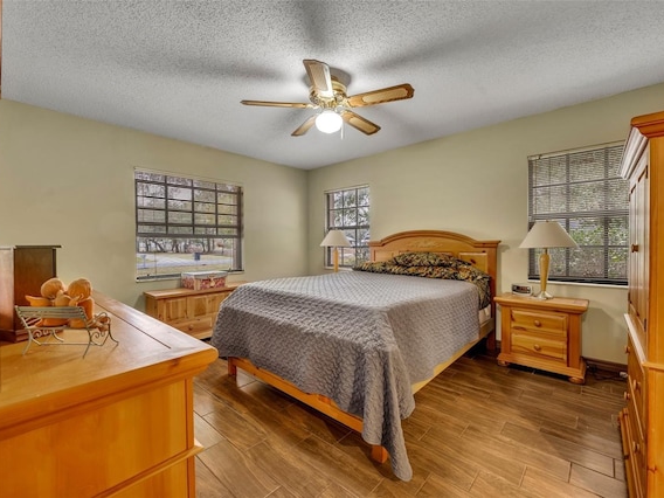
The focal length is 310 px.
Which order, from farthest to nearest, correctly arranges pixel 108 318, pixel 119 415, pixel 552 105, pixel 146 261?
pixel 146 261 → pixel 552 105 → pixel 108 318 → pixel 119 415

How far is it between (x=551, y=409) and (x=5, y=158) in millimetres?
4839

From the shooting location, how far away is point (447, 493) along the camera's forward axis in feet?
4.89

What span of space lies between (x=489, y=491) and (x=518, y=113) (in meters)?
3.20

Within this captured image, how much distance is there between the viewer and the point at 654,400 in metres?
1.09

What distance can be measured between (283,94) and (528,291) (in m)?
2.86

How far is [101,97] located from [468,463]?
3.84 m

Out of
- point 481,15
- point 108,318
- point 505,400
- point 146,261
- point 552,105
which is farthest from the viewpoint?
point 146,261

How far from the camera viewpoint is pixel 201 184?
414 cm

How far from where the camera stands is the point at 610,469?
63.3 inches

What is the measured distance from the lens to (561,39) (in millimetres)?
1946

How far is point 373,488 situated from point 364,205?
12.2ft

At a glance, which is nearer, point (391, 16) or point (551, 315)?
point (391, 16)

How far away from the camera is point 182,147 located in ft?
12.8

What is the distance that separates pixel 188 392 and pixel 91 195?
11.3ft

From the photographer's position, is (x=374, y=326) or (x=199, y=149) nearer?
(x=374, y=326)

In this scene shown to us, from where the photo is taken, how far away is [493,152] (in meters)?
3.39

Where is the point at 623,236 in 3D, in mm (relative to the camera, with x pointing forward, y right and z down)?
(2692, 2575, -110)

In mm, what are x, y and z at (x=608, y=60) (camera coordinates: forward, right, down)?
(2160, 1956, -1336)

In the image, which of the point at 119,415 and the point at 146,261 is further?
the point at 146,261

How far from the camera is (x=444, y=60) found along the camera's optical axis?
85.7 inches

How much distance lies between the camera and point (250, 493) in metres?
1.53

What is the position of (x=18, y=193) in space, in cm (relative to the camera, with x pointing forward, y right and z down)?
(286, -279, -50)
